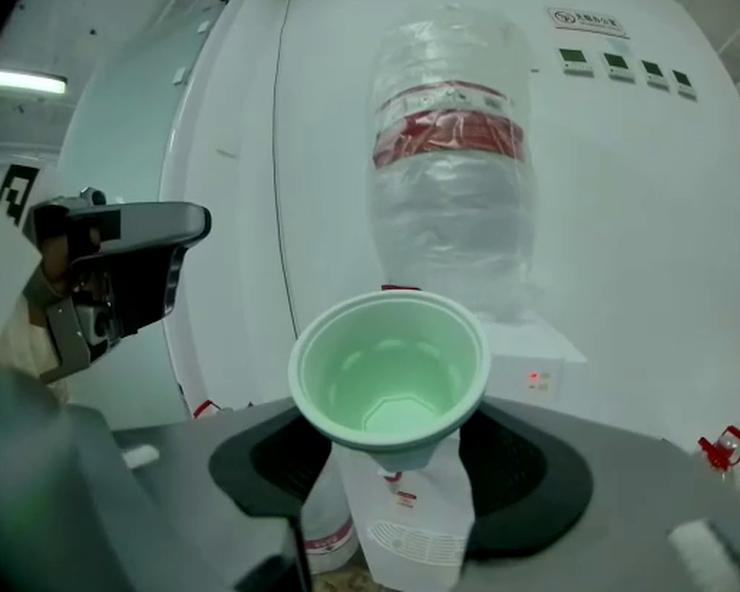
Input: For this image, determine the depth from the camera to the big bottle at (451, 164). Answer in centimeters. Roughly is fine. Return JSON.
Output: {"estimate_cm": 21}
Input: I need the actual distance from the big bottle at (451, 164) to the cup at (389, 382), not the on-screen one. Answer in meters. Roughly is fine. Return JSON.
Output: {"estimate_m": 0.23}
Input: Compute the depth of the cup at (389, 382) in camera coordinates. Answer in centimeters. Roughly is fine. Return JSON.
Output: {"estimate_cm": 11}
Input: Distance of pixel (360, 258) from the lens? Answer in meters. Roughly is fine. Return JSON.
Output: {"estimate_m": 0.55}
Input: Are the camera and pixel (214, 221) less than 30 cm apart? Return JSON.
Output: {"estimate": false}
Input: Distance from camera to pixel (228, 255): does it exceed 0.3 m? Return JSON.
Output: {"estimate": true}
